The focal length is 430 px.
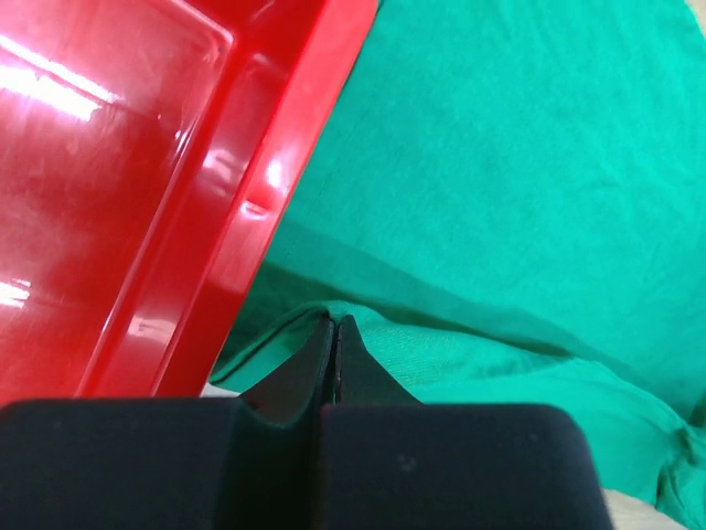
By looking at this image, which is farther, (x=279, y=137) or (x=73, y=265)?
(x=73, y=265)

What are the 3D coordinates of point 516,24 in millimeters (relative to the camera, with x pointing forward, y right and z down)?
(227, 86, -130)

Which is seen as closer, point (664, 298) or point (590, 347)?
point (590, 347)

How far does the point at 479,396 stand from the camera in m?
0.29

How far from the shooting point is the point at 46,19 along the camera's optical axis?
5.44 inches

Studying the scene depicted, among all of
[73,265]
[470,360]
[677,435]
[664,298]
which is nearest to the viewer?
[73,265]

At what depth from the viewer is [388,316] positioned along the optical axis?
9.39 inches

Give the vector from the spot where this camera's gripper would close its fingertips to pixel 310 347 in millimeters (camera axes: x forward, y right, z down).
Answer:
(-38, -5, 1)

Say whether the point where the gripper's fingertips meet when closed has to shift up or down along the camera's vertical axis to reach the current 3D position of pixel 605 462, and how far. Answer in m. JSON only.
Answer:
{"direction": "down", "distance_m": 0.161}

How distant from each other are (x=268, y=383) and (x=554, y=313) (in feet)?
0.89

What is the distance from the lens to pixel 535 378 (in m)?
0.31

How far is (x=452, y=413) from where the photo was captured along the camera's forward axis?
0.106ft

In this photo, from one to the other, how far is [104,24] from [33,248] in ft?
0.27

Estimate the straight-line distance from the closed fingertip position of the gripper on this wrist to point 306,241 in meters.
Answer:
0.07

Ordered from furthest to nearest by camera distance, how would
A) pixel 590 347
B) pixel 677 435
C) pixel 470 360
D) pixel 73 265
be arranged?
pixel 677 435
pixel 590 347
pixel 470 360
pixel 73 265

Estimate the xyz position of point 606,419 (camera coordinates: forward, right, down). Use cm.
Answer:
(38.0, 22.3, 13.2)

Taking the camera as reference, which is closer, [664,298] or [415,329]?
[415,329]

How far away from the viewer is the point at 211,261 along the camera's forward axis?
110 millimetres

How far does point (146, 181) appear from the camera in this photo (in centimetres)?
16.3

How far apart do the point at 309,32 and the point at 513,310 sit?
0.752ft

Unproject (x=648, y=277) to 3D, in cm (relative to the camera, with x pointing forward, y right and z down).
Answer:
(35.0, 23.9, 0.6)

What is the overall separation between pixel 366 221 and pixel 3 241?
0.478 feet

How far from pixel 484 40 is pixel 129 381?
0.755 ft

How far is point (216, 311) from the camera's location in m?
0.11

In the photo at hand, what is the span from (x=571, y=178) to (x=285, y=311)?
204 millimetres

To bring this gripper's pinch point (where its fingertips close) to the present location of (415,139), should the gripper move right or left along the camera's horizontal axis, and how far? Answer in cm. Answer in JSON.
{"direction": "right", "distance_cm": 3.6}

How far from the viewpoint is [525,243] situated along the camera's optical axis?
0.27 meters
